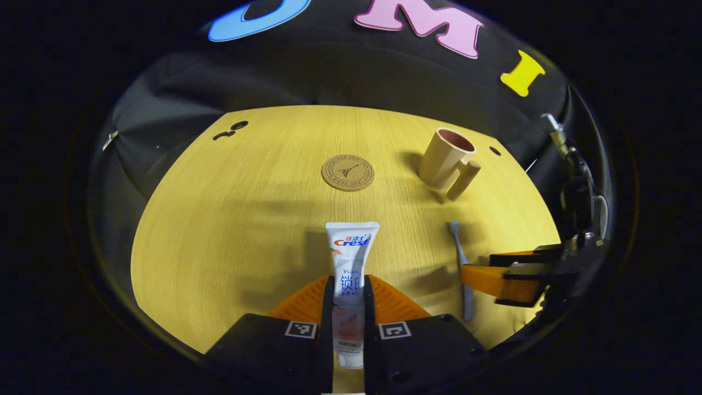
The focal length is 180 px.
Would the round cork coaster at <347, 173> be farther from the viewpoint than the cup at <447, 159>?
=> yes
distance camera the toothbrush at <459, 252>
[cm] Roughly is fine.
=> I'd estimate 22 cm.
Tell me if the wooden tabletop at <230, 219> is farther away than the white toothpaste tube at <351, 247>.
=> yes
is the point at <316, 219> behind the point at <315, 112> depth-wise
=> no
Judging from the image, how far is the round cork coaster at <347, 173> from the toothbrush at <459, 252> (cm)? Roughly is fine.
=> Close to 23 cm.
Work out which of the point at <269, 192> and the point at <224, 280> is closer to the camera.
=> I'd say the point at <224, 280>.
